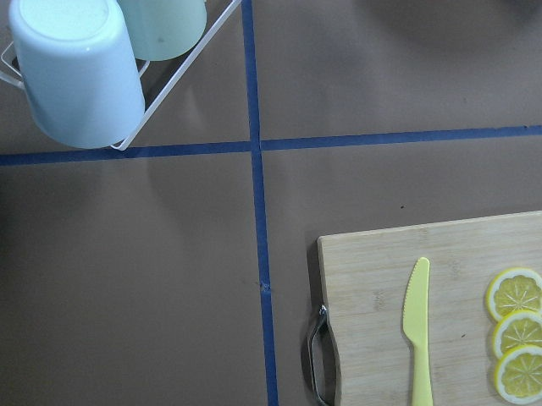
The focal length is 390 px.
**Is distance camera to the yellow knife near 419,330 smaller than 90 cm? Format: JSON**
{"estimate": true}

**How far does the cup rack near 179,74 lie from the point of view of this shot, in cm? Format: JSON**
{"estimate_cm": 36.4}

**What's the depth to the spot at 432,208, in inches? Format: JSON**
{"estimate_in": 15.0}

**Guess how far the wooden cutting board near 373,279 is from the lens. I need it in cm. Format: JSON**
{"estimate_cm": 36.4}

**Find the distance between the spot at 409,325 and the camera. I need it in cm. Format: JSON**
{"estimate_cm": 36.5}

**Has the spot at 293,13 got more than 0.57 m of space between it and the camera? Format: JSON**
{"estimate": false}

